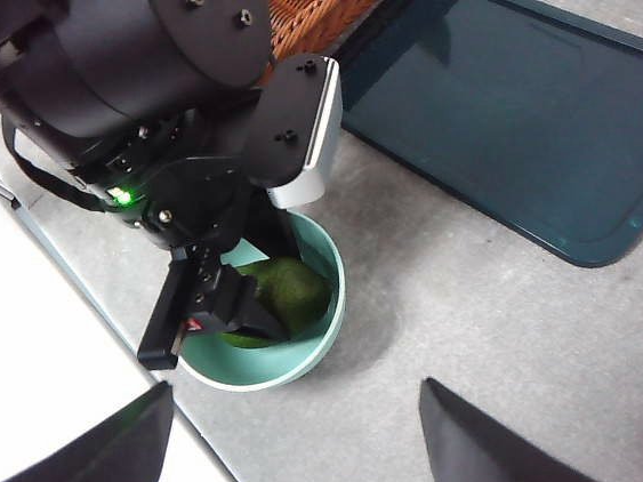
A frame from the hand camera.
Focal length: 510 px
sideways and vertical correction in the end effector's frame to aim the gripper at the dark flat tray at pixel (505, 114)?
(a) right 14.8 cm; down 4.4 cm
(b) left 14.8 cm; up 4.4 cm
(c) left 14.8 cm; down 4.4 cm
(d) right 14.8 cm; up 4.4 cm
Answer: d
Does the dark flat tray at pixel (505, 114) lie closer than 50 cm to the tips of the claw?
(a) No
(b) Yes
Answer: b
